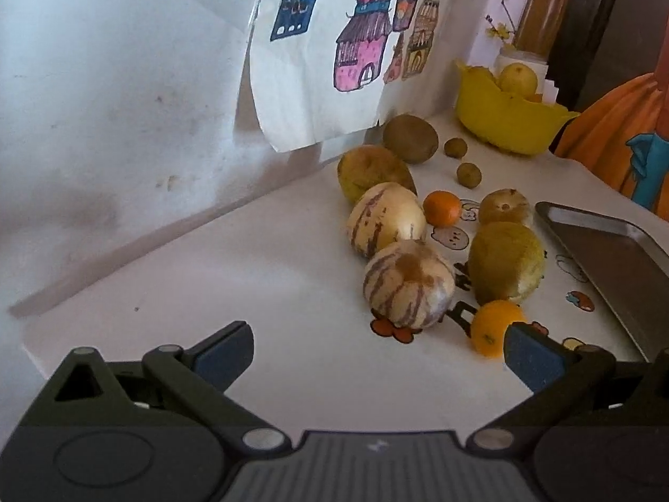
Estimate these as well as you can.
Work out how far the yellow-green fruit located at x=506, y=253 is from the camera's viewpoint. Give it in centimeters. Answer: 23.7 centimeters
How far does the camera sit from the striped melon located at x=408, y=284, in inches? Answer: 7.9 inches
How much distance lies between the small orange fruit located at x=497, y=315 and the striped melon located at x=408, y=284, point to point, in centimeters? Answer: 5.4 centimeters
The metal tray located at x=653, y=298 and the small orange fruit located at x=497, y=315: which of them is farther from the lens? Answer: the metal tray
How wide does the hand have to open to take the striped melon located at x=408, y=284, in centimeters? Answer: 5.0 centimeters
